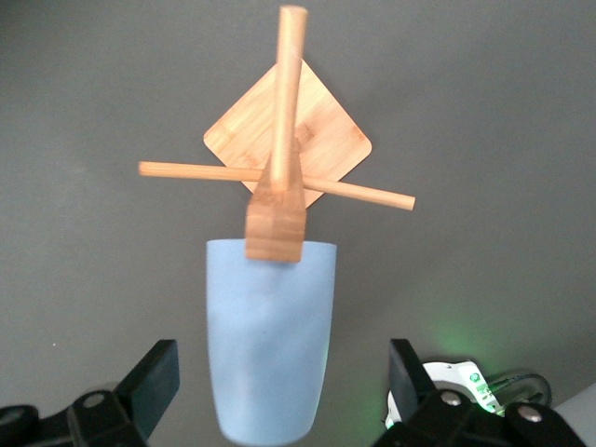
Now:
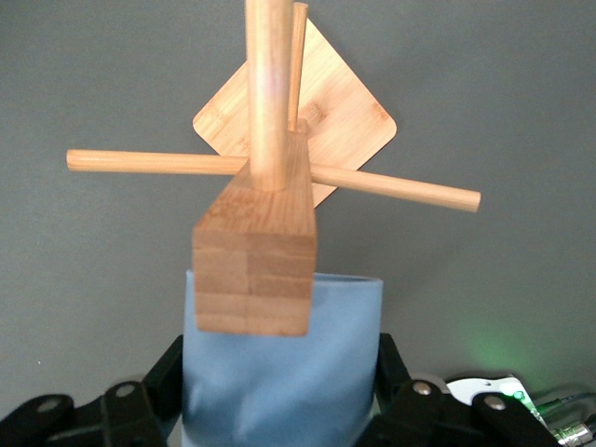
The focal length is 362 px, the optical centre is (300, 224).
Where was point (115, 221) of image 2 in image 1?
[131, 218]
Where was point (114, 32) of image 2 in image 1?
[141, 62]
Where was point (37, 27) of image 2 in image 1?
[78, 56]
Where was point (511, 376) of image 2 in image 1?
[469, 361]
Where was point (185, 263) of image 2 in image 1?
[191, 256]
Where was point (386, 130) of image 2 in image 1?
[362, 149]
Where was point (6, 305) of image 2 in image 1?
[30, 292]
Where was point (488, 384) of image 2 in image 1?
[449, 367]
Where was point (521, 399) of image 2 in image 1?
[476, 380]
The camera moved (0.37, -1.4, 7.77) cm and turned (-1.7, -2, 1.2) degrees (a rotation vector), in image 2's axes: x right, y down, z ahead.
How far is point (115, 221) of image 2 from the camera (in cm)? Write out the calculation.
Same point in image 1: (131, 218)
Lens distortion: small
Corrected for the turn = (131, 218) rotated by (1.7, 2, -1.2) degrees = (146, 211)
Shift in x = 146 - 115 = 31 px
Pixels from centre = 146 - 300 = -154 px
Depth = (focal length * move right - pixels from centre * move ahead) / shift = (362 * 0.37 - (-154) * 7.77) / 31 = (133.94 - (-1196.58)) / 31 = 1330.52 / 31 = 42.9 cm
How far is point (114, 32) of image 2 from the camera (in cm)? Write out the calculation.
Same point in image 1: (141, 62)
Lens distortion: small
Corrected for the turn = (141, 62) rotated by (1.7, 2, -1.2) degrees = (150, 55)
Shift in x = 150 - 114 = 36 px
Pixels from centre = 150 - 300 = -150 px
Depth = (focal length * move right - pixels from centre * move ahead) / shift = (362 * 0.37 - (-150) * 7.77) / 36 = (133.94 - (-1165.5)) / 36 = 1299.44 / 36 = 36.1 cm
